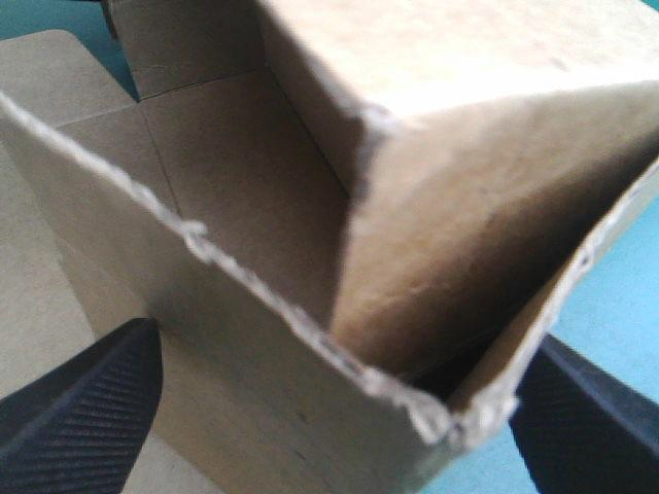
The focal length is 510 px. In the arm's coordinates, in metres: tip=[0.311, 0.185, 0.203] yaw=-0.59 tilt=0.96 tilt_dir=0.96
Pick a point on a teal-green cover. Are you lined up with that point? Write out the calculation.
Teal-green cover: pixel (618, 287)
Spot straight below the gripper: (316, 456)
Gap right in the image ~ 0.161 m
Gap up in the image ~ 0.090 m
Image right, in the arm's axes = (cos(yaw), sin(yaw)) = (cos(-0.59), sin(-0.59)) = (0.831, -0.556)
Image up, in the arm's axes = (-sin(yaw), cos(yaw)) = (0.556, 0.831)
Move = gap right * image right + gap up * image up = 0.161 * (0.831, -0.556) + 0.090 * (0.556, 0.831) = (0.184, -0.015) m
New position = tip + move = (0.311, 0.185) + (0.184, -0.015) = (0.495, 0.170) m
Distance to move = sqrt(0.184**2 + (-0.015)**2) = 0.185 m
Lined up (within 0.02 m)? 0.185 >= 0.02, so no
